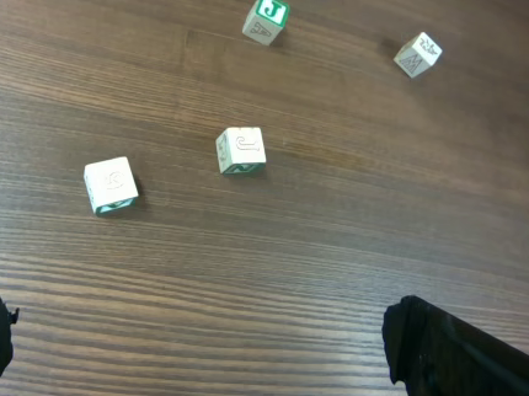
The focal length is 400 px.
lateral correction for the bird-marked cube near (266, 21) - right
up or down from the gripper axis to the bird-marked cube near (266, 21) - up
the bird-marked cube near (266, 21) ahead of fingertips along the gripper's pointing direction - 31.9 cm
